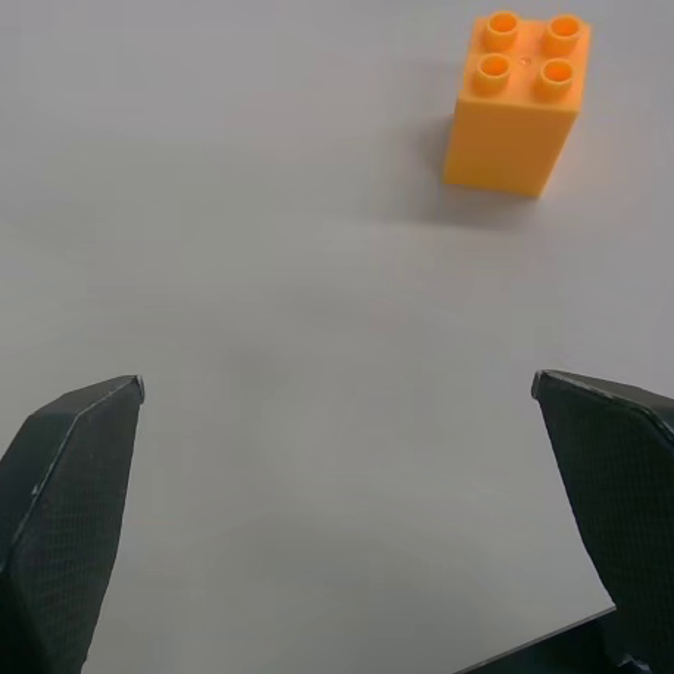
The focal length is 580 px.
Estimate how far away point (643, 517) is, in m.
0.071
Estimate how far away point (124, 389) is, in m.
0.092
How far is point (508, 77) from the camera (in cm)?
15.1
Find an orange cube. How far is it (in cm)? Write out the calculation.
Position in the image: (518, 100)
Edges: (461, 89), (576, 113)
Apparent span = √((576 − 461)² + (113 − 89)²) = 117 px
Physical span ≈ 3.0 cm
Depth = focal length × physical span ÷ apparent span = 580 × 3.0 ÷ 117 = 14.9 cm
